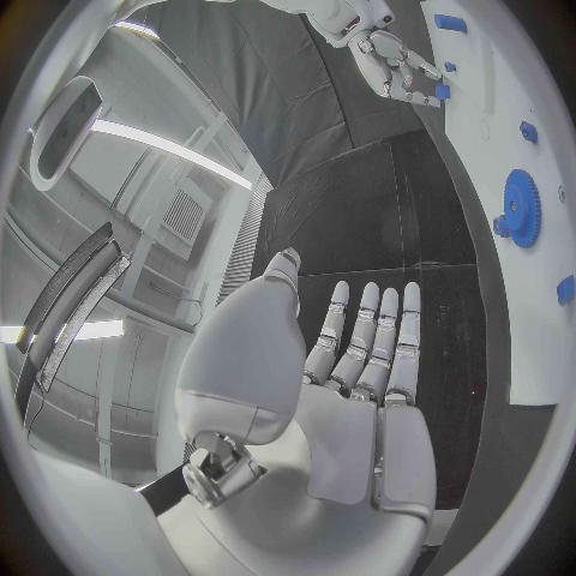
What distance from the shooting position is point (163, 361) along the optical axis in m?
1.82

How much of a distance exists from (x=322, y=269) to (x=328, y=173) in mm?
635

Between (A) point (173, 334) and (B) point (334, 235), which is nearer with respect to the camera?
(B) point (334, 235)

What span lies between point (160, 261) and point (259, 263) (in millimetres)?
1667

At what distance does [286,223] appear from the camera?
122.2cm

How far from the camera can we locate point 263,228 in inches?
56.15

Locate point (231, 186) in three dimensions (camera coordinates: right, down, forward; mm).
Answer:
(-893, -1227, 2189)

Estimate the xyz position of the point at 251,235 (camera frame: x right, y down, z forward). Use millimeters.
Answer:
(-384, -414, 1552)

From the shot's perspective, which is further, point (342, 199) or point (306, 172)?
point (306, 172)

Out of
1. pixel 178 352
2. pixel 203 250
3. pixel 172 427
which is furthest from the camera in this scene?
pixel 203 250

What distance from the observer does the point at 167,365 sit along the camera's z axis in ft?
5.73

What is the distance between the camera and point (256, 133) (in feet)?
3.56

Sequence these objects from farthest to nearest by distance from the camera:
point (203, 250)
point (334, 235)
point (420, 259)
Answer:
point (203, 250) → point (334, 235) → point (420, 259)

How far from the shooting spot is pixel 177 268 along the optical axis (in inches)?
80.04

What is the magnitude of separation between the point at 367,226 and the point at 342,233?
14.5 cm

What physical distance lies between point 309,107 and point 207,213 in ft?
6.20

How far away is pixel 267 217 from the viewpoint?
1433 mm

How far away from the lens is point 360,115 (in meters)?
0.78

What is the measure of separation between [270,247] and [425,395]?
3.929ft

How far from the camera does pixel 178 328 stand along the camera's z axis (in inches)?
64.70

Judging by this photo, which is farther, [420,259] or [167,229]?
[167,229]

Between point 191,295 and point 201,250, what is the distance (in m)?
0.54

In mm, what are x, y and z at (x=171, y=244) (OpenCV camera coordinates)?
(-1605, -474, 1824)
